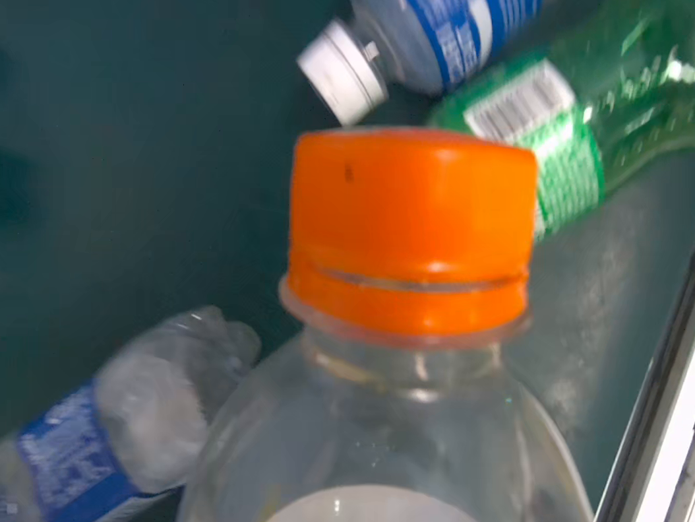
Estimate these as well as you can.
Operator: A vertical partition drawn in the image halfway between the green bottle at x=643, y=83 and the white cap at x=335, y=66 splits the picture in two. Which part holds the green bottle at x=643, y=83: left or right?
[1] left [2] right
Robot: 2
Operator: Which direction, right or left, would you tug the green bottle at x=643, y=83 to get it nearer the middle of the image?
[1] left [2] right
Robot: 1
